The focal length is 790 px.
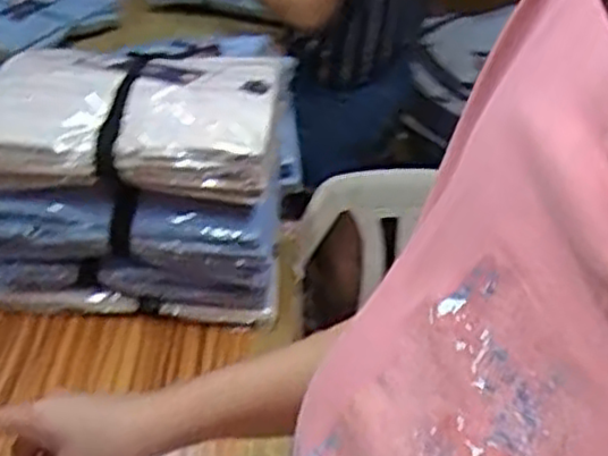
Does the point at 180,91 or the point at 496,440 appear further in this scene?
the point at 180,91

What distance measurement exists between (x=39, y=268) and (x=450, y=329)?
0.53 meters

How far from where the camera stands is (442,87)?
6.468 feet

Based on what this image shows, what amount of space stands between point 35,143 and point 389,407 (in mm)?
461

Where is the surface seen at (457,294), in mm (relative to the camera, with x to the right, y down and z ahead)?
(50, 21, 260)

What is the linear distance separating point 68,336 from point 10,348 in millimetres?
50

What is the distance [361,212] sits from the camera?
3.990ft

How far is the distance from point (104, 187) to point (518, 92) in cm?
45.7

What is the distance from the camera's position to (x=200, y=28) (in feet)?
4.30

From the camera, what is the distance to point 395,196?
1.22 metres

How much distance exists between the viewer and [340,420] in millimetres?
288

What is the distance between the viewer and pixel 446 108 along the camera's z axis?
6.391 feet

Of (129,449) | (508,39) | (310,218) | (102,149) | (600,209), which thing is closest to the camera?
(600,209)

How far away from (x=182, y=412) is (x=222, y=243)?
0.21m

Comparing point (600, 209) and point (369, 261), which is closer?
point (600, 209)

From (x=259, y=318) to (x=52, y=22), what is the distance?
0.82 m

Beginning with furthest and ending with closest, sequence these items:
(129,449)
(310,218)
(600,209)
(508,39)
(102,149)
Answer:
1. (310,218)
2. (102,149)
3. (129,449)
4. (508,39)
5. (600,209)

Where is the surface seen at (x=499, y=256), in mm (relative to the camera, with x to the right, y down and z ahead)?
(60, 9, 247)

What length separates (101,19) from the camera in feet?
4.59

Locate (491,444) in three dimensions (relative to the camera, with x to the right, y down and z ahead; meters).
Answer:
(0.050, 0.058, 0.215)

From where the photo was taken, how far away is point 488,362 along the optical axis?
23.1 cm

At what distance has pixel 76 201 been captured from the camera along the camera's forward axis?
664mm

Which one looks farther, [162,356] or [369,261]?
[369,261]
